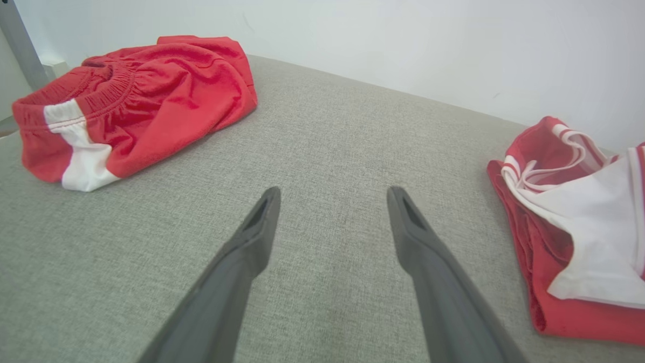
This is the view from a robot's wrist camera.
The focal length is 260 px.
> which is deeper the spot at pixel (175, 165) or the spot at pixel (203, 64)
spot at pixel (203, 64)
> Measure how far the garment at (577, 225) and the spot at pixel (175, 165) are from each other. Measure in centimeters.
30.2
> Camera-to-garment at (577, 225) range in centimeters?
16.5
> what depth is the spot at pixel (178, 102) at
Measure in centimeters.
24.4
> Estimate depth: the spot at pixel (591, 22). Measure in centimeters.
45.6
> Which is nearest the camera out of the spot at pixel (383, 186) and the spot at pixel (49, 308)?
spot at pixel (49, 308)
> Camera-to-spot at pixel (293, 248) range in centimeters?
17.4
